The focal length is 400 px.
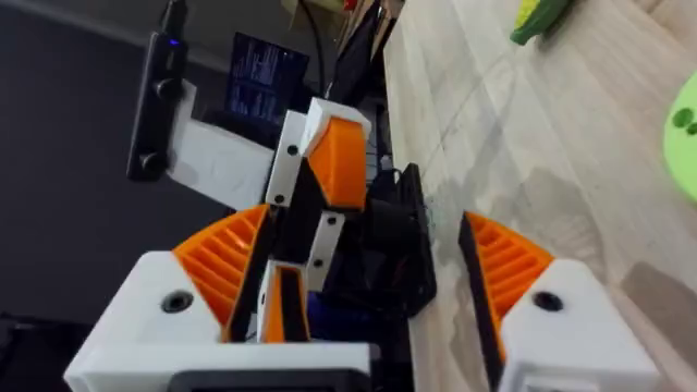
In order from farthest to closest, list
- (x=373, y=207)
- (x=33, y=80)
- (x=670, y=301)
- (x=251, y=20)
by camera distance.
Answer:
1. (x=251, y=20)
2. (x=33, y=80)
3. (x=373, y=207)
4. (x=670, y=301)

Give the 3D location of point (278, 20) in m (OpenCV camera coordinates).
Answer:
(-0.612, -1.396, 3.261)

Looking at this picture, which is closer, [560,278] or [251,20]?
[560,278]

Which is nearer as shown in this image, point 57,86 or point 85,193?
point 85,193

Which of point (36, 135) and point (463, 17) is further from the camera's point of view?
point (36, 135)

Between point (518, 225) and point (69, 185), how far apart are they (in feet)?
8.185

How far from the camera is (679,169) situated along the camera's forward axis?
193 millimetres

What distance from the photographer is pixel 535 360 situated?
135 mm

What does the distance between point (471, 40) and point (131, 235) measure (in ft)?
7.036

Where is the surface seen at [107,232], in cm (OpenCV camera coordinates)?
(-128.1, 22.0, 207.6)

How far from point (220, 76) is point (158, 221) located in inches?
59.49

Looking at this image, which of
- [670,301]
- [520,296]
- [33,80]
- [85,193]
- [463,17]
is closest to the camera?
[520,296]

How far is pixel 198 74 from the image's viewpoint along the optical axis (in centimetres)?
316.9

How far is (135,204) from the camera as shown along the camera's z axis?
7.408ft

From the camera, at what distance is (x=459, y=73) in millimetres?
500

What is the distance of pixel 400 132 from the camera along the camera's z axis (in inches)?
25.65

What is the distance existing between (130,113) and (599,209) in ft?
9.845

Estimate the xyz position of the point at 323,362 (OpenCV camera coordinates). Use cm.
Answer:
(-0.8, 4.7, 10.9)

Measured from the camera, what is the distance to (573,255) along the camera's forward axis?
0.263 meters

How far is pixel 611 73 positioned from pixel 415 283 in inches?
10.66

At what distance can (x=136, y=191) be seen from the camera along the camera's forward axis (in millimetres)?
2316

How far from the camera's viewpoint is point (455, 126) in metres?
0.469

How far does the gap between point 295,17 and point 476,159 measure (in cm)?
241.5
